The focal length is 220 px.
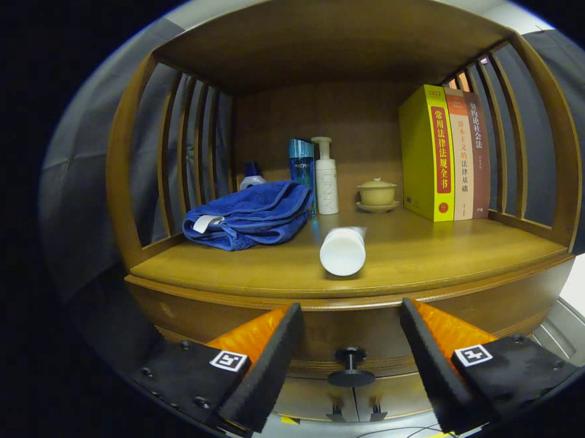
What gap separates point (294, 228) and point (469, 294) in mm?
259

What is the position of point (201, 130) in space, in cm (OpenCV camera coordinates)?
(-22.3, -22.5, 42.5)

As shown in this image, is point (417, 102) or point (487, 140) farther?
point (417, 102)

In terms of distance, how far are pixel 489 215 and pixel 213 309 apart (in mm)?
469

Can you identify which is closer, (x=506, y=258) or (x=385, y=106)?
(x=506, y=258)

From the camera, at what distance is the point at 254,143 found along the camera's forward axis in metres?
0.55

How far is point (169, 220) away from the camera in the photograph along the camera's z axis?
1.129 feet

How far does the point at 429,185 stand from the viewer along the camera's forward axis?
327mm

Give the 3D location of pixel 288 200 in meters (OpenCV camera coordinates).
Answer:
(-0.007, -0.034, 0.355)

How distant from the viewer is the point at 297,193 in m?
0.37

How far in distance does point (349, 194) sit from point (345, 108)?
0.26 m

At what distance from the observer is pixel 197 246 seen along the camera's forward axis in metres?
0.34

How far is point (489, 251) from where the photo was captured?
0.17 m

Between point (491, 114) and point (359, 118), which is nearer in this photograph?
point (491, 114)

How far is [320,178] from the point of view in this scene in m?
0.49

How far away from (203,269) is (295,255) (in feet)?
0.39

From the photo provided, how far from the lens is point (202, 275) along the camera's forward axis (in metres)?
0.23
